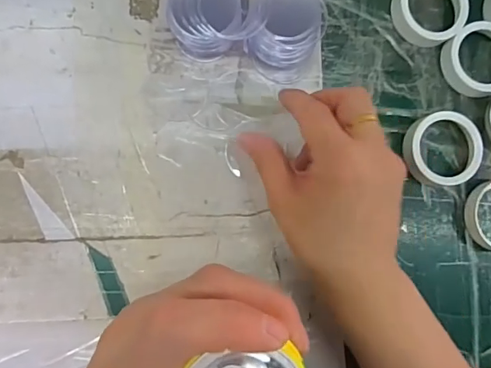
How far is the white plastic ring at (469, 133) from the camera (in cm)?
33.3
